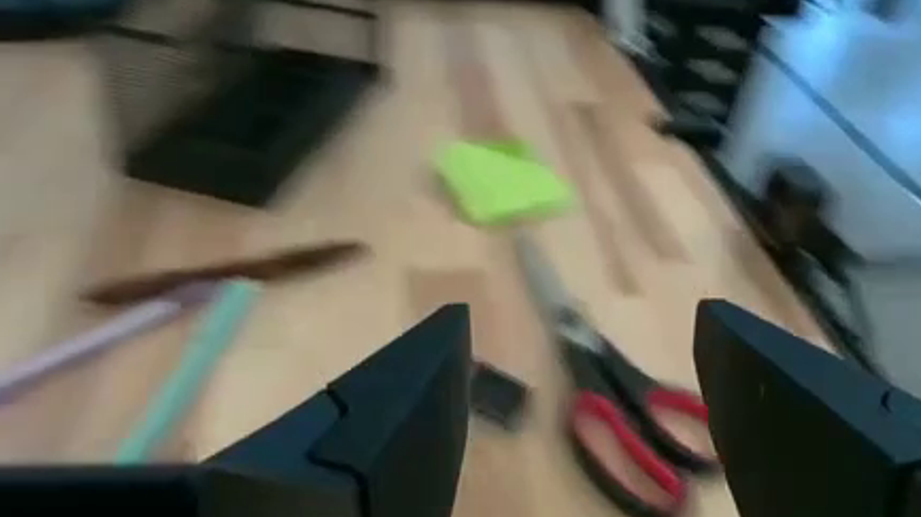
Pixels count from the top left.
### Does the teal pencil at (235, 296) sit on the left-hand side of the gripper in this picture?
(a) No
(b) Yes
(b)

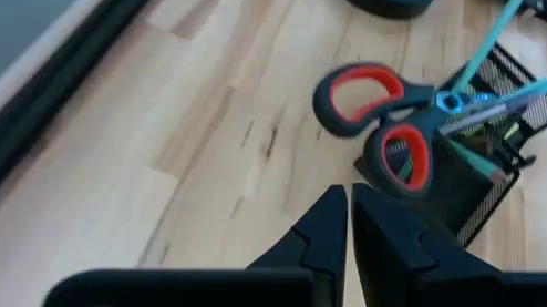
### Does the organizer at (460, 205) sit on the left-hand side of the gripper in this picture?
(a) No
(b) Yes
(a)

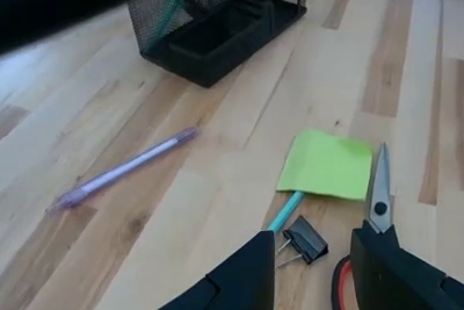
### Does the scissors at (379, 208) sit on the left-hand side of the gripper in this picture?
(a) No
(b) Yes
(a)

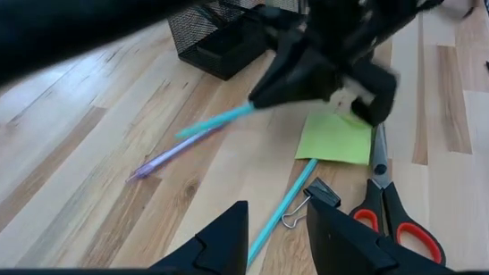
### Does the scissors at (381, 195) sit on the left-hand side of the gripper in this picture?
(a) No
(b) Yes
(a)

